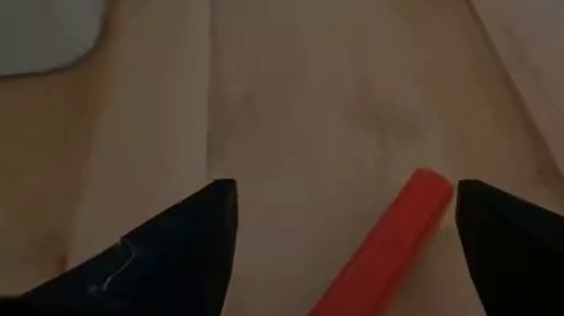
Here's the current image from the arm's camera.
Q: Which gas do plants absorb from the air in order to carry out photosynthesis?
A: Carbon dioxide
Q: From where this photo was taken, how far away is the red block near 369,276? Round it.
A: 14 cm
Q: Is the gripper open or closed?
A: The gripper is open.
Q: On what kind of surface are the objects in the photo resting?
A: The objects are resting on a wooden surface.
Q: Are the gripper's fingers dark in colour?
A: Yes, the gripper's fingers are dark in colour.
